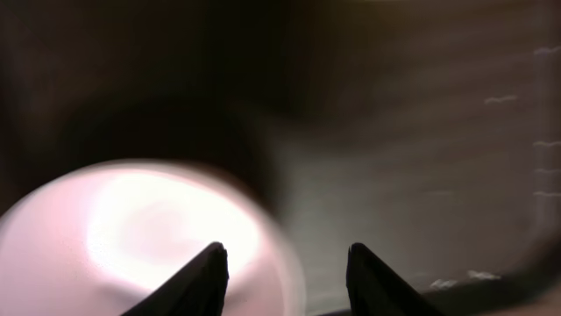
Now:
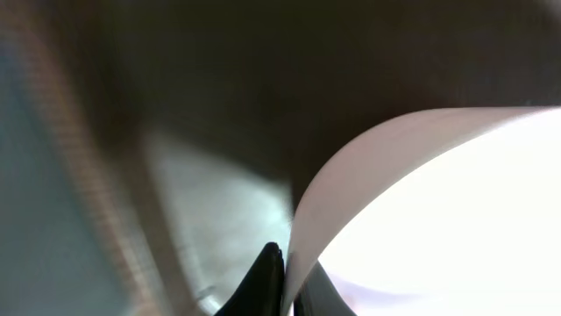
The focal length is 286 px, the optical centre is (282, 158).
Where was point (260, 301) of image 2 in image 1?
on the gripper
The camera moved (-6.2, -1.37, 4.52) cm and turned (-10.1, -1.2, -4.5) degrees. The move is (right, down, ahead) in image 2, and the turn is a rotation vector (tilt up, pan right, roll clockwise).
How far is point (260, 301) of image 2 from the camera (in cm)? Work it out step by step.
In image 1: it moves with the camera, so can't triangulate
Estimated depth: about 6.2 cm
